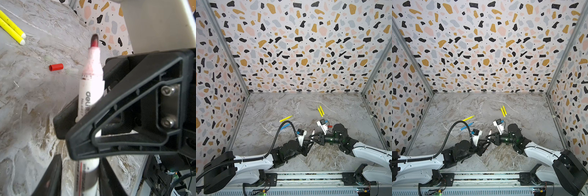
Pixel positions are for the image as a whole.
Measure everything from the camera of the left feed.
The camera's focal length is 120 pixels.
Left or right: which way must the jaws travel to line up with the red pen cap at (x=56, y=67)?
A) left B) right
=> A)
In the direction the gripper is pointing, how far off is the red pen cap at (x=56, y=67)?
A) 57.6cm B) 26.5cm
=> B)
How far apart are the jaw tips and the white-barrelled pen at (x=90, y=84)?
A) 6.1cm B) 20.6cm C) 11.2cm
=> A)
